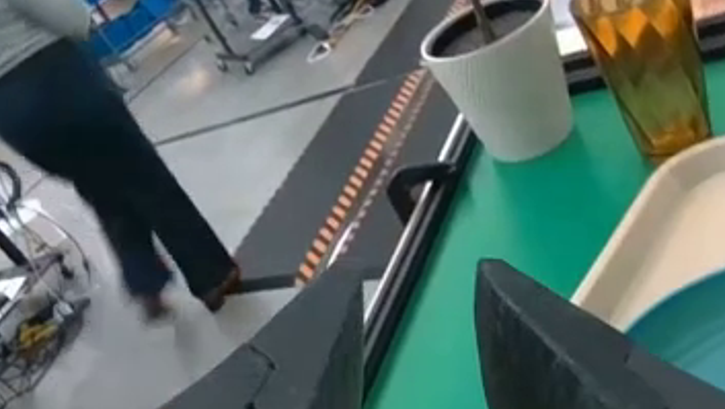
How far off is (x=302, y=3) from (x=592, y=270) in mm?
5584

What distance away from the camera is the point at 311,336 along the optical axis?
7.7cm

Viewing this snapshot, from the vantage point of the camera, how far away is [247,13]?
19.392 ft

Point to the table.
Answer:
[559,222]

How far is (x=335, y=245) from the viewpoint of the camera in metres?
2.643

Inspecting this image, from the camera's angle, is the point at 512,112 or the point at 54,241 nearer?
the point at 512,112

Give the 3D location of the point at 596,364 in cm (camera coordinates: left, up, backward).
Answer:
(-2.4, -1.7, -7.0)

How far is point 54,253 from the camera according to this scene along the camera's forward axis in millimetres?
3575

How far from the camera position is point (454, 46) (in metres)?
0.728

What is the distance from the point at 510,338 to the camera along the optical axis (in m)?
0.087

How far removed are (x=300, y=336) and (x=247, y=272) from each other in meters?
2.799

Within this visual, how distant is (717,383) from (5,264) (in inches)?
159.08

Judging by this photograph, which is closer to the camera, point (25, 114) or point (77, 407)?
point (25, 114)

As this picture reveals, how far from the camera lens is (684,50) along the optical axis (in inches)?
22.17

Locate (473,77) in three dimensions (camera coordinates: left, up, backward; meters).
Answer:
(-0.109, 0.126, -0.654)

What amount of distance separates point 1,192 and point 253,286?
1.625m

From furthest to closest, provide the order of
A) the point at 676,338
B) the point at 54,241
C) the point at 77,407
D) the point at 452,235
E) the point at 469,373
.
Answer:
the point at 54,241
the point at 77,407
the point at 452,235
the point at 469,373
the point at 676,338

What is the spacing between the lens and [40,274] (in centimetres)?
322.0
